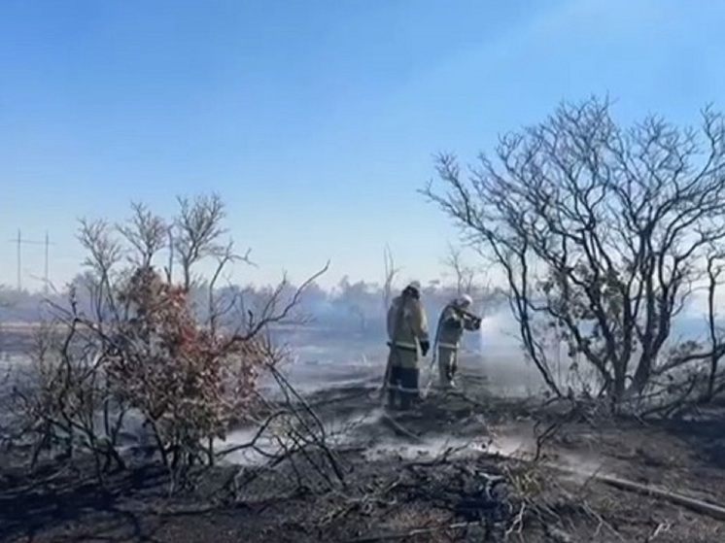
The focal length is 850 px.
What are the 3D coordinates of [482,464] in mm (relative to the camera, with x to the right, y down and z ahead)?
(963, 1551, 6855)

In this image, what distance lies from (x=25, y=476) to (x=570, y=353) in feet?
25.8

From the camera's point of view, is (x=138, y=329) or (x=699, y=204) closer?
(x=138, y=329)

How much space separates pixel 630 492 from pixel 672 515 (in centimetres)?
58

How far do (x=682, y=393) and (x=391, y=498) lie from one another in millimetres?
6427

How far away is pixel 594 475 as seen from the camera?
23.9 feet

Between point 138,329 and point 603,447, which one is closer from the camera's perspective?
point 138,329

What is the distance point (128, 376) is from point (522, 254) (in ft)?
22.1

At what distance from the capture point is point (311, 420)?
8.70 metres

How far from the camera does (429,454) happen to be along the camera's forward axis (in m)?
8.29

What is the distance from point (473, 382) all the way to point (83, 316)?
1004 centimetres

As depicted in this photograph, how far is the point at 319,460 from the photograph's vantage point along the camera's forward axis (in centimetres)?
751

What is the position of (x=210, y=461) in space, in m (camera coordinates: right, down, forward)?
(-1.33, 1.66, 7.46)

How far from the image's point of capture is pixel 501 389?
14992mm

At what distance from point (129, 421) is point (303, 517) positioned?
15.7 ft

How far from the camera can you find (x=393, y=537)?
577 centimetres

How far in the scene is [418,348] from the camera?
39.1 ft

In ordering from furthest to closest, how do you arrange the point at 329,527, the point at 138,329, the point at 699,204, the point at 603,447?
the point at 699,204 → the point at 603,447 → the point at 138,329 → the point at 329,527

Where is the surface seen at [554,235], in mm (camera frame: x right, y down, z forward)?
(2668, -500, 11883)

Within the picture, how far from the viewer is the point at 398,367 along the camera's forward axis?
39.7ft

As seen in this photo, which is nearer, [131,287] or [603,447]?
[131,287]

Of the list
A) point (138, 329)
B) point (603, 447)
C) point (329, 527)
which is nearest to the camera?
point (329, 527)

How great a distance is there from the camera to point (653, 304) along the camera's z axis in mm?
11789
